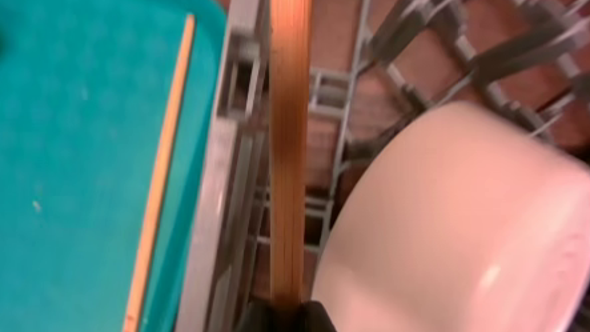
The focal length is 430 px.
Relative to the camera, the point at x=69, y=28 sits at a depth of 24.0 cm.
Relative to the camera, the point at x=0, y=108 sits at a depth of 24.2 cm.
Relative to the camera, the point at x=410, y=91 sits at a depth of 22.8 cm.
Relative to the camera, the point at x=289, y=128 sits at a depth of 7.8 cm.
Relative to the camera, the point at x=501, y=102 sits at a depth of 22.3 cm.
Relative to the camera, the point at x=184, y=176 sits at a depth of 24.1 cm.
